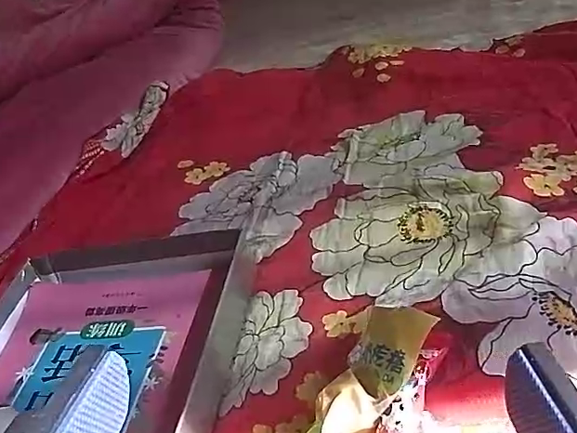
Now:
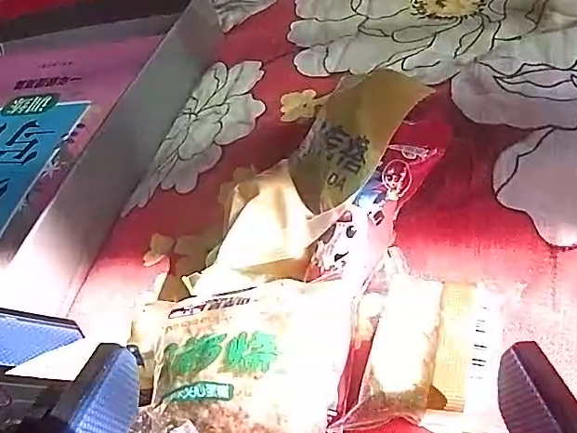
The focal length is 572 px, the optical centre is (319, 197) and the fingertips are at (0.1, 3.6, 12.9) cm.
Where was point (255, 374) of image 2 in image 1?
out of view
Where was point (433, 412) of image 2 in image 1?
out of view
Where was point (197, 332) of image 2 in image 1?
out of view
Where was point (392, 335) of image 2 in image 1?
out of view
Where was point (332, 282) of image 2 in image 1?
out of view
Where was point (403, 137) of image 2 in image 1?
[424, 347]
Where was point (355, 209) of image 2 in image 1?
[402, 394]
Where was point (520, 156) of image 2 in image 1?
[493, 341]
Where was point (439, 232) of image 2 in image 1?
[450, 397]
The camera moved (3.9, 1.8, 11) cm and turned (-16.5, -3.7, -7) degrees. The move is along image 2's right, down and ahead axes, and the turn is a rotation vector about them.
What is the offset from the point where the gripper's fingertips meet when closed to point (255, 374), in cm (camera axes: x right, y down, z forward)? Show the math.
Same point in image 1: out of view, so can't triangulate
Estimated depth ~ 11.2 cm
Right of the camera = (x - centre x) * depth / focal length = (255 - 319) * 11.2 / 572 = -1.3 cm
Down from the camera = (y - centre y) * depth / focal length = (374 - 197) * 11.2 / 572 = 3.5 cm
From the fingertips = (right, down, depth) - fingertips = (-1.3, 3.5, 11.2) - (0.1, 3.6, 12.9) = (-1.4, -0.1, -1.7) cm
Between the fingers? yes
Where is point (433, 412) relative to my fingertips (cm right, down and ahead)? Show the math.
Same point in image 1: out of view, so can't triangulate
Estimated depth ~ 13.4 cm
Right of the camera ~ 2.8 cm
Down from the camera ~ 5.4 cm
From the fingertips = (right, down, depth) - fingertips = (2.8, 5.4, 13.4) - (0.1, 3.6, 12.9) = (2.7, 1.8, 0.5) cm
Between the fingers? maybe
